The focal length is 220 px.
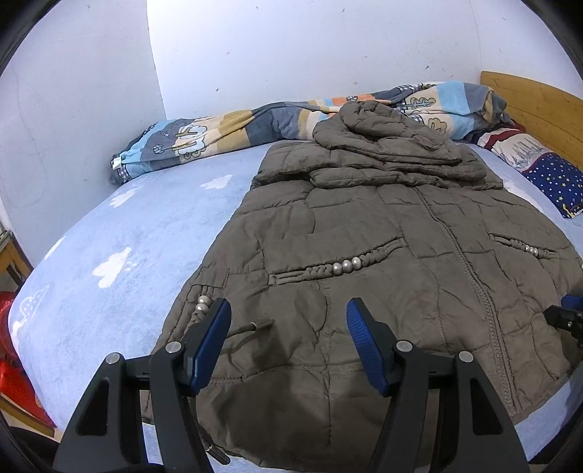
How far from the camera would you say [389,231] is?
0.217 metres

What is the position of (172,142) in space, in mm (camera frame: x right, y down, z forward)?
(-437, -377, 684)

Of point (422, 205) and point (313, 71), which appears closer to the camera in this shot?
point (422, 205)

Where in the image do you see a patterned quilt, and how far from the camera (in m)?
[237,131], 0.663 m

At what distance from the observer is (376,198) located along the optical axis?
0.899 feet

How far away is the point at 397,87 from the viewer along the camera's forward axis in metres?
0.665

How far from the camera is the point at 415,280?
0.167m

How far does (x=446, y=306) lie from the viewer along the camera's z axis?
140 mm

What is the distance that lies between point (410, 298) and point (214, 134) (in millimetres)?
750

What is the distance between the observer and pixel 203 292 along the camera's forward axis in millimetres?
186

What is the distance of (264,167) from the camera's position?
1.150 ft

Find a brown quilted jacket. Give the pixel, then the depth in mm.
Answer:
(364,255), 204 mm

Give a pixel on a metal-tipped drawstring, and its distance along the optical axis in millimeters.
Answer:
(255, 326), 155 millimeters

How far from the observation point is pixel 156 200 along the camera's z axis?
47.5 cm

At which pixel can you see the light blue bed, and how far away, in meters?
(128, 247), 0.326 meters

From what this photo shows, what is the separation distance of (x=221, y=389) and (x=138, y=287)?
0.203 m

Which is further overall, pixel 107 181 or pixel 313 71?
pixel 313 71

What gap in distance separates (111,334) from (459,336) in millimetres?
340

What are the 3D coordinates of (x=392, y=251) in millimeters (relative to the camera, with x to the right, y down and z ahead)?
(97, 7, 200)

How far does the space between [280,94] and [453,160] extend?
0.985 metres

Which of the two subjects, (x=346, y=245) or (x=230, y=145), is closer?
(x=346, y=245)
